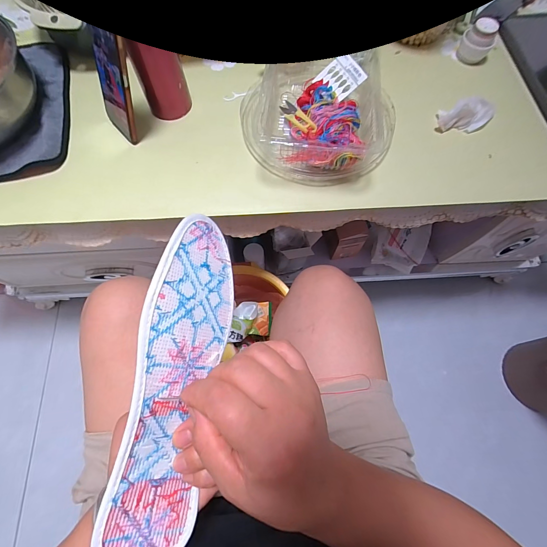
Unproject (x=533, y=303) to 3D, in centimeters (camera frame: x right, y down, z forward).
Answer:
(84.1, 9.8, 96.1)

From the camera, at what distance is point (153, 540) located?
7.76 inches

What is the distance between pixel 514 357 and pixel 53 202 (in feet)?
3.56

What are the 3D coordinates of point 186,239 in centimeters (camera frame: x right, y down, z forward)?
(-6.7, -2.6, 22.6)

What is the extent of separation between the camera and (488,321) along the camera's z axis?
3.148 ft

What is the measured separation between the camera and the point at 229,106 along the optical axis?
491 mm

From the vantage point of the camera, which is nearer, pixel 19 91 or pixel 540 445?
pixel 19 91

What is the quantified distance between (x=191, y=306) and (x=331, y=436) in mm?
276

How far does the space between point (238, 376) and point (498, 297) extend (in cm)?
118.0

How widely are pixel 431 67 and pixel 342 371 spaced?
1.865 feet

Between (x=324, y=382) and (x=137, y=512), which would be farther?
(x=324, y=382)

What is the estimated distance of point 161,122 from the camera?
0.48m

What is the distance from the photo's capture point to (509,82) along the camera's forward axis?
50.3 cm

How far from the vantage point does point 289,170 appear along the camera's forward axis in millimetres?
446

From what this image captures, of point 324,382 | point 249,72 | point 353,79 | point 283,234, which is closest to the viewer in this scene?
point 324,382

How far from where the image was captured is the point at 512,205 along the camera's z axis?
0.46m

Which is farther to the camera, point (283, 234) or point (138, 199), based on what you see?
point (283, 234)

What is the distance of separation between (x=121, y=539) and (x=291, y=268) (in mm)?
600

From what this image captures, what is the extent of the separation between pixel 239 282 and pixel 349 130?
15.85 inches

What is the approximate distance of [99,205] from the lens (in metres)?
0.42

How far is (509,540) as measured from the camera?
0.24 meters

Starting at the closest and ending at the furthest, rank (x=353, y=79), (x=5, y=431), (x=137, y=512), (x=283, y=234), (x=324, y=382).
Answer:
(x=137, y=512)
(x=324, y=382)
(x=353, y=79)
(x=283, y=234)
(x=5, y=431)

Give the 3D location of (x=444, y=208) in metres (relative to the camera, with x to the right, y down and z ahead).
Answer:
(0.258, -0.098, 0.448)
